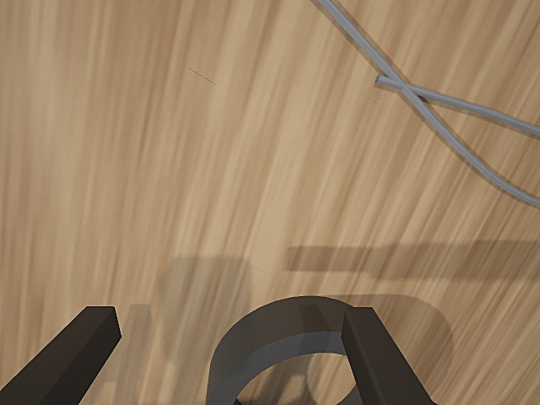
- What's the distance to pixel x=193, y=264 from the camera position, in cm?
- 11.8 centimetres, roughly.
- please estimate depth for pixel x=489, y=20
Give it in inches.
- It's roughly 4.1 inches from the lens.
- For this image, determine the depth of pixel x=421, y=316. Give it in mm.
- Pixel x=421, y=316 sits about 142 millimetres away.
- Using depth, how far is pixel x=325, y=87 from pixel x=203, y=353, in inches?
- Roughly 5.5 inches in a straight line.
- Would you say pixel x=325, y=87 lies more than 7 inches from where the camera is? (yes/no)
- No.
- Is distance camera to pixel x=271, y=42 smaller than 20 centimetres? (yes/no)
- Yes.
